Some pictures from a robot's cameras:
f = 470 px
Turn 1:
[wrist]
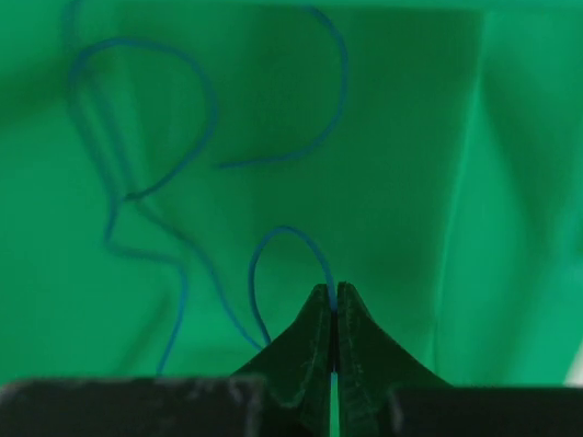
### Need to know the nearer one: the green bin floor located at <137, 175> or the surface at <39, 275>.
surface at <39, 275>

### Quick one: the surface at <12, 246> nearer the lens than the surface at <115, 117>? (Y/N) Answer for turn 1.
Y

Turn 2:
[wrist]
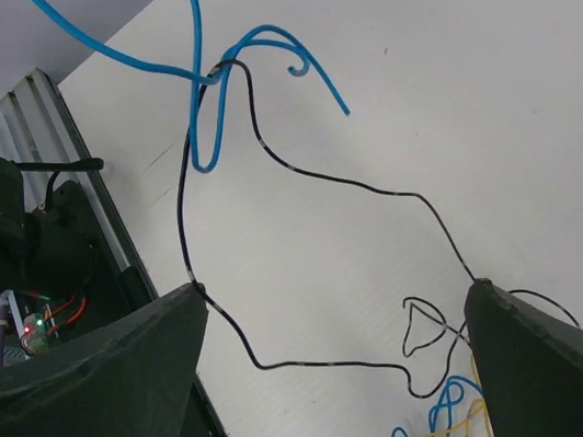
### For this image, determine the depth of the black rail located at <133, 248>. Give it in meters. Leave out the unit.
0.431

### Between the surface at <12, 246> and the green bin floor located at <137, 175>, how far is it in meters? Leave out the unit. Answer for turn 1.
0.049

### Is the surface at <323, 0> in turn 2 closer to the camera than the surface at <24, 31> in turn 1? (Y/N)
N

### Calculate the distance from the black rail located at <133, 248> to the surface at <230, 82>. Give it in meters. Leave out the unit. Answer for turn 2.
0.176

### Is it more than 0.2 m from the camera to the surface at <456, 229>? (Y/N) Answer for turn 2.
Y

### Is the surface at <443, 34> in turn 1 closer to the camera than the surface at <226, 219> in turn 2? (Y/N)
Y

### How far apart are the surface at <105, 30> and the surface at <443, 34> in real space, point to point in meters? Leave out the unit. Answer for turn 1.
0.090

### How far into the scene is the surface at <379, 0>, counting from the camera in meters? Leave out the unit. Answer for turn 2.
0.404

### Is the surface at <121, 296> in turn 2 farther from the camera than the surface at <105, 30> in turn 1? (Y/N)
Y

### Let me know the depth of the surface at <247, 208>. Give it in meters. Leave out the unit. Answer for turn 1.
0.161

